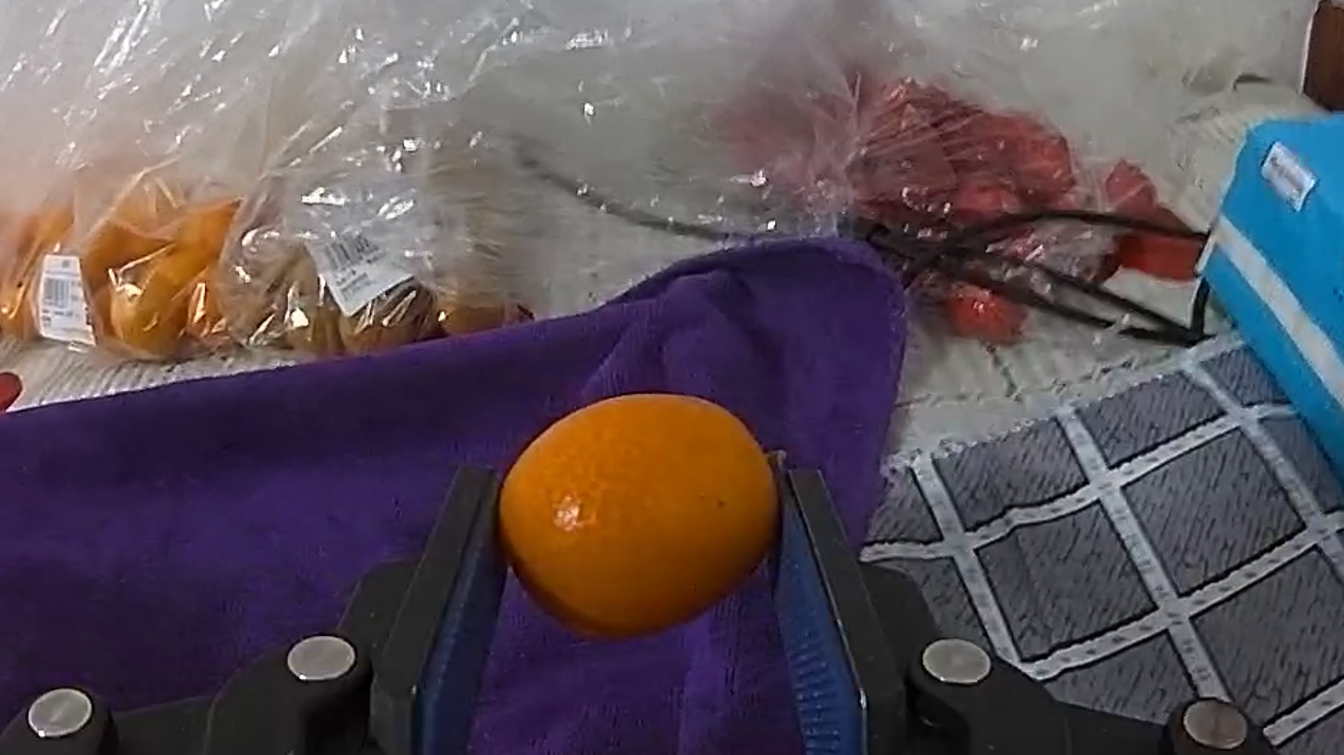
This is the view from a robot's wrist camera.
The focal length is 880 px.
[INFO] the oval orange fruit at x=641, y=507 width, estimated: 3.5 centimetres
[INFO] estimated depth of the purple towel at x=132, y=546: 23.6 centimetres
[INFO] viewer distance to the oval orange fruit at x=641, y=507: 10.1 centimetres
